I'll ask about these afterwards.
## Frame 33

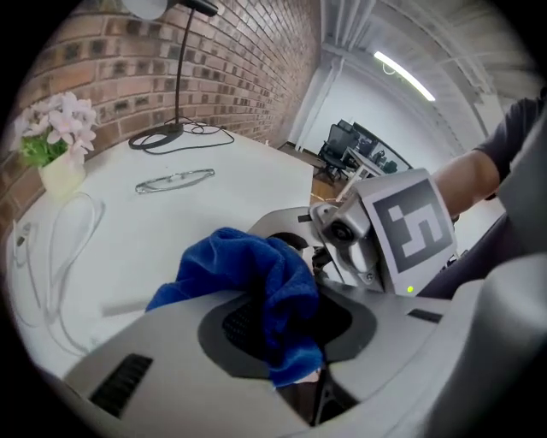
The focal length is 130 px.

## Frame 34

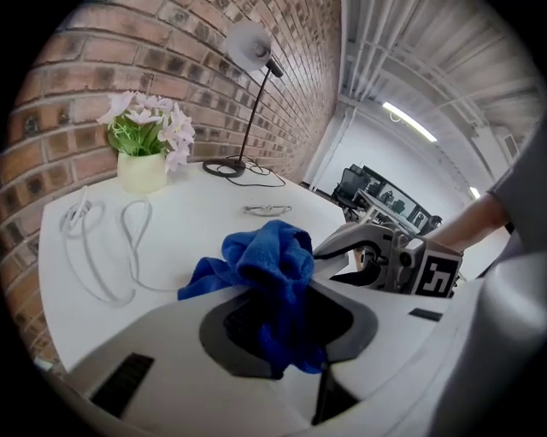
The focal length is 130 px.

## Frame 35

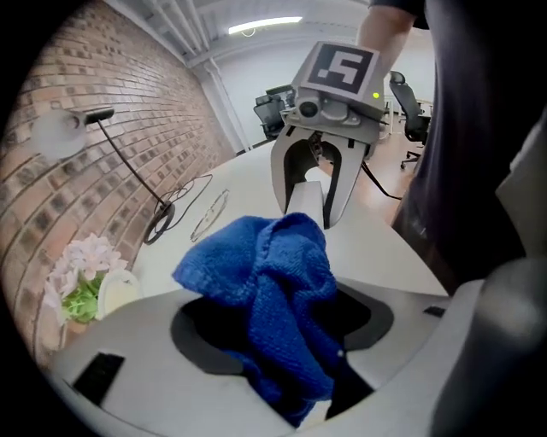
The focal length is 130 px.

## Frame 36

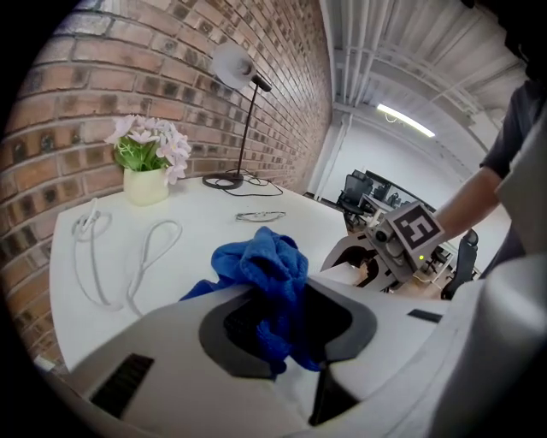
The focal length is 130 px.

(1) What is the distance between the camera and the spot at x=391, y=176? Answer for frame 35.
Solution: 55.3 inches.
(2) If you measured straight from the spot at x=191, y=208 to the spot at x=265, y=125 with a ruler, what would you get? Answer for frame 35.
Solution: 100.5 inches.
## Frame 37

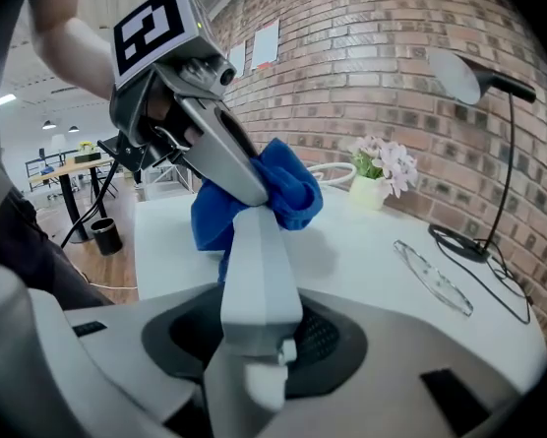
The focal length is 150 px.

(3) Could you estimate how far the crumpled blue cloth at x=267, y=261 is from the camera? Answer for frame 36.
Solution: 3.6 inches.
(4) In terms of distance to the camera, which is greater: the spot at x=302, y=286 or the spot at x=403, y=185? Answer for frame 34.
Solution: The spot at x=403, y=185.
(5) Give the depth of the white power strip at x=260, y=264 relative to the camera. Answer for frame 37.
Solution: 3.4 inches.
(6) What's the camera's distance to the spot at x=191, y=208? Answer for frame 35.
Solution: 13.1 inches.
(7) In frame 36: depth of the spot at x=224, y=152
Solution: 20.8 inches.
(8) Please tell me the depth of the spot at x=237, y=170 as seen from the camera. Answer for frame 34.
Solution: 18.3 inches.
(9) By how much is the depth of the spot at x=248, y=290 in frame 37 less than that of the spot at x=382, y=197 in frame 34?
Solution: 125.2 inches.
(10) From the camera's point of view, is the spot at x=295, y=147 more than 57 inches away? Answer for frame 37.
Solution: No.
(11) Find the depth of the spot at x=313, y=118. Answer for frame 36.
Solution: 59.4 inches.
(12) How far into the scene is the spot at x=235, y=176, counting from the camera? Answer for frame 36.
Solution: 21.3 inches.
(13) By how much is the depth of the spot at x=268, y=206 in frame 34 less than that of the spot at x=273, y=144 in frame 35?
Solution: 6.8 inches.
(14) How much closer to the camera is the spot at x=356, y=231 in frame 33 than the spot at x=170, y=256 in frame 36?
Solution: 2.9 inches.
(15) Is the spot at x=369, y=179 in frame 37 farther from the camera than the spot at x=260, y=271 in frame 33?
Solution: Yes.
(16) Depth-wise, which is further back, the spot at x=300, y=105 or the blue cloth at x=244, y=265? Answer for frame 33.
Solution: The spot at x=300, y=105.
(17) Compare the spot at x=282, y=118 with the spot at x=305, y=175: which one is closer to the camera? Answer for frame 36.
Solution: The spot at x=282, y=118.
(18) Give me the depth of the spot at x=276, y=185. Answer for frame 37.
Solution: 4.6 inches.
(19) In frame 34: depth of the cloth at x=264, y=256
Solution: 3.3 inches.
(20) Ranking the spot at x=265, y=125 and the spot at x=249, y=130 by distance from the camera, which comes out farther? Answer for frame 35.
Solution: The spot at x=249, y=130.
